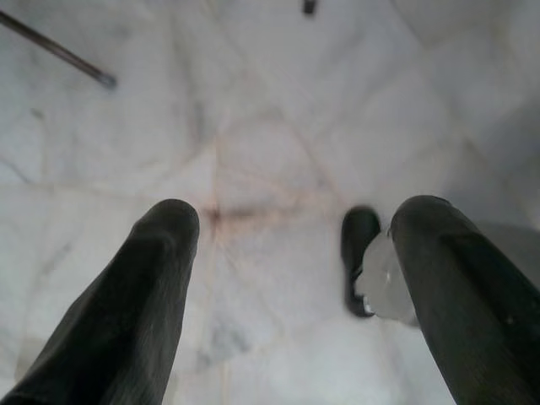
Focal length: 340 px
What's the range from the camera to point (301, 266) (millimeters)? 605 mm.
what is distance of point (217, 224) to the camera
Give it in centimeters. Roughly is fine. The camera is 63 cm from point (217, 224).
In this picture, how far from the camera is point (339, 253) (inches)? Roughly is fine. I'd say 24 in.
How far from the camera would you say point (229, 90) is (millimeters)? Depth: 645 mm.
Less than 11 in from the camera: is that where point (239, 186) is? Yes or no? No
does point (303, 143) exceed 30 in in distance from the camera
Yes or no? No
